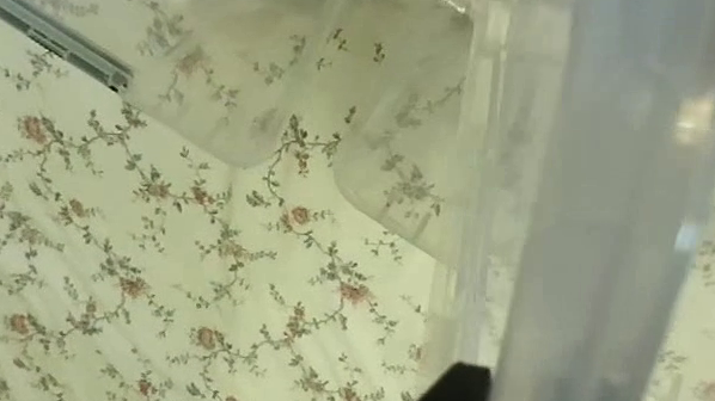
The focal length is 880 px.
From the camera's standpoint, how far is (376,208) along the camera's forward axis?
37.63 inches

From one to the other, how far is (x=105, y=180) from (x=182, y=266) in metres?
0.140

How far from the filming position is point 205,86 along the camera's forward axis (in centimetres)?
94.2

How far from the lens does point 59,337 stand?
1.266m

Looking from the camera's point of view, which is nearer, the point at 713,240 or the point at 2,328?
the point at 713,240

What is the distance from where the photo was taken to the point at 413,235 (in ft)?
3.142

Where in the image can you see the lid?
(639,102)

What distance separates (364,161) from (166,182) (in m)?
0.257

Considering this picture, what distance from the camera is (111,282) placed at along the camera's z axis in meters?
1.164

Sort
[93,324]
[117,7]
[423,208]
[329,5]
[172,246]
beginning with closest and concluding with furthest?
[117,7], [329,5], [423,208], [172,246], [93,324]

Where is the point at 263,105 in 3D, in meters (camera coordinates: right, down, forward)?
(-0.098, -0.097, 0.930)

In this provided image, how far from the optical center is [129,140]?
1023 mm

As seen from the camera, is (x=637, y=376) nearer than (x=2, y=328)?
Yes

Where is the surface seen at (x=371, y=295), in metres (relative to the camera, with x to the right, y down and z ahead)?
(0.016, 0.113, 1.025)

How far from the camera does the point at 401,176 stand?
3.038 ft

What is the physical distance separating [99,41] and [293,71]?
0.742 ft

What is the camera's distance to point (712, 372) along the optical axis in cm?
88.9

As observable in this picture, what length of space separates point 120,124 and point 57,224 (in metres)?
0.207
